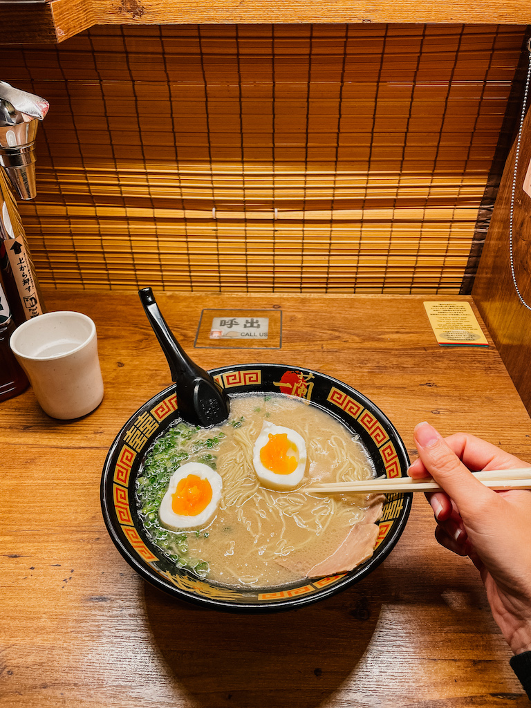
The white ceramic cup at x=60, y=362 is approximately 6.3 cm in width.
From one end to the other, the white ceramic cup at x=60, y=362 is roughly 9.0 cm.
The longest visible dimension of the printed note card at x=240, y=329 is 8.4 cm.
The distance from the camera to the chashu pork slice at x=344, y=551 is 44.4 cm.
